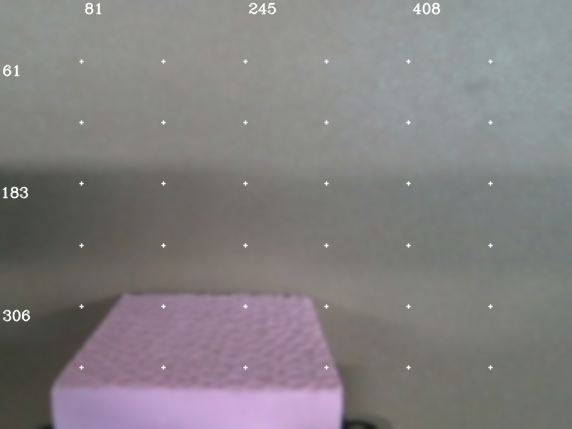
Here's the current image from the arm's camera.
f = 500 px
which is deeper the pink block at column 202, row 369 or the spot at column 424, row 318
The spot at column 424, row 318 is more distant.

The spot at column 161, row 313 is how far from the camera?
Around 137 millimetres.

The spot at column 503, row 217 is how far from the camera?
I'd say 162 millimetres.

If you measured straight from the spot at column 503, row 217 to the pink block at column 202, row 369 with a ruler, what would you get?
Straight line: 109 millimetres.

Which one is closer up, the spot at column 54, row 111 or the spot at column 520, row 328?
The spot at column 54, row 111 is nearer the lens.

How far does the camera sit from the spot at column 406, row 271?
162 millimetres.

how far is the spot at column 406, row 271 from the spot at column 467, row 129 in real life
My estimate is 48 millimetres.

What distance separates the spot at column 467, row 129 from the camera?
Roughly 157 millimetres.

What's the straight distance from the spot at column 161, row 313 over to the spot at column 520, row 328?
They're about 116 millimetres apart.

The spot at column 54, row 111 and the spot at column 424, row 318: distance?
Estimated: 134 millimetres.

